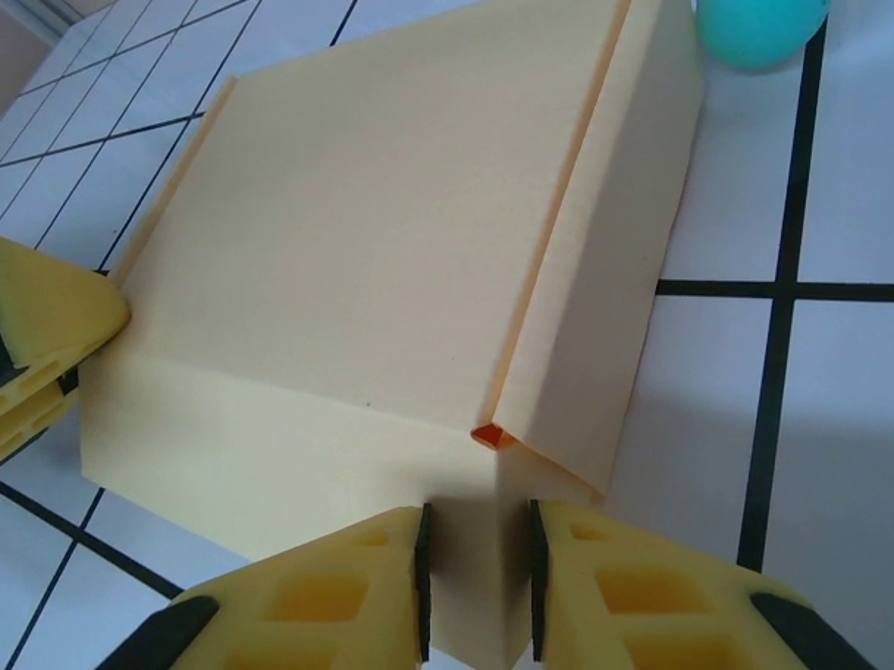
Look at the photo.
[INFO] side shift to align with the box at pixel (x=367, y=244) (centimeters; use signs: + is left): 2.3
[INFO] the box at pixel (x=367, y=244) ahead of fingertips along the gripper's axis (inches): 1.7
